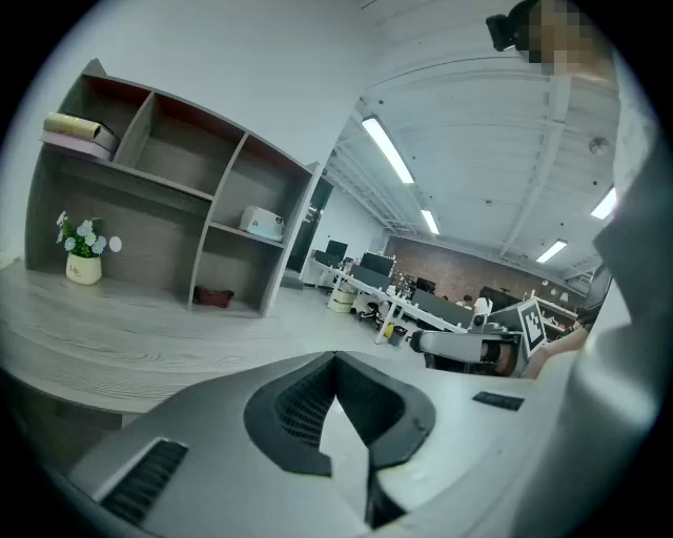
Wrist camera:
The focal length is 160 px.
Q: If you stretched a string from the spot at (244, 240) straight to the spot at (301, 376), how long would it be? Give it in m. Round it. Format: JSON
A: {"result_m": 0.6}
Q: Checking: how far is the spot at (373, 201) from my camera right now? Give it in m. Round it. Format: JSON
A: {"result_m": 4.1}
Q: Which of the spot at (301, 376) and the spot at (358, 329) is at the front, depth-wise? Format: JSON
A: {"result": "spot at (301, 376)"}
Q: Please estimate how far the spot at (358, 329) lies from the spot at (373, 201). Give it in m. Round it. Format: JSON
A: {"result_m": 3.3}
Q: distance camera the spot at (329, 223)
Give it in m. Round it. Format: JSON
A: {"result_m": 3.9}
Q: What depth would a depth sensor at the camera report for the spot at (244, 240)? Give it in m. Round it. Format: JSON
A: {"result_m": 0.5}
Q: The spot at (329, 223) is how far from the spot at (319, 331)? Give it in m. Round it. Format: JSON
A: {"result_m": 2.7}
Q: distance from camera to the spot at (319, 331)? Give it in m. Round it. Format: JSON
A: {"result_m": 2.1}
